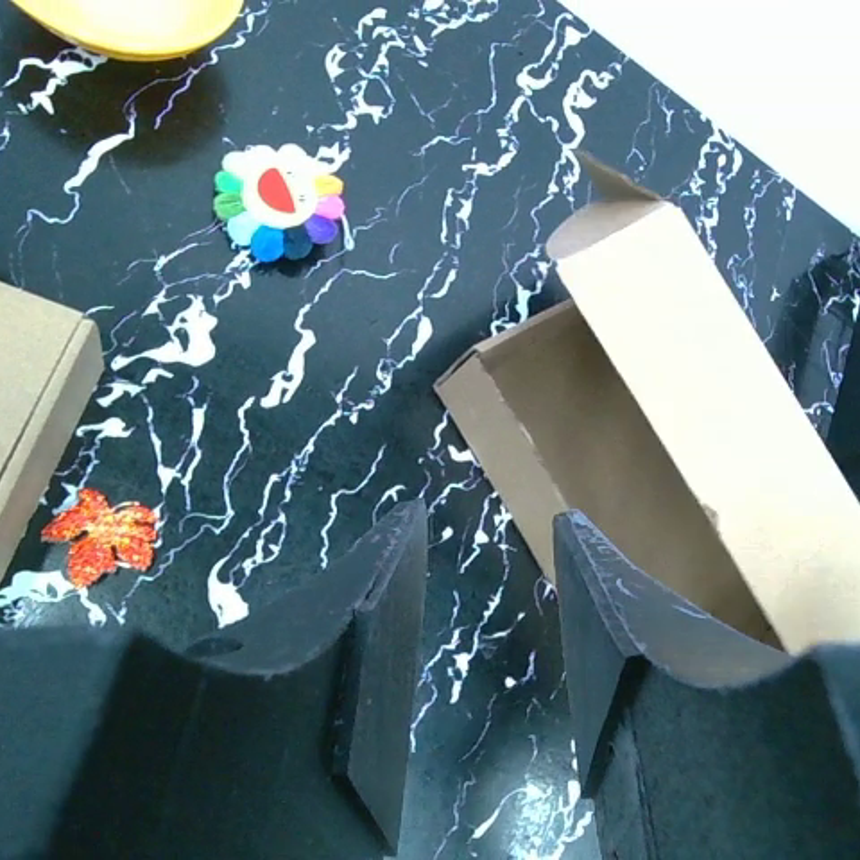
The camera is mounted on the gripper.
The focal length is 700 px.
Query: If a marble started at the box at <611, 434> and rolled straight toward the left edge of the photo, would it cross the photo's centre line?
Result: yes
Query: If a crop mistakenly cut the box at <611, 434> out of the photo, which half was removed, left or right?
Result: right
Query: Is the glittery red leaf at <104, 536> closer to the image's left edge than to its right edge?
Result: yes
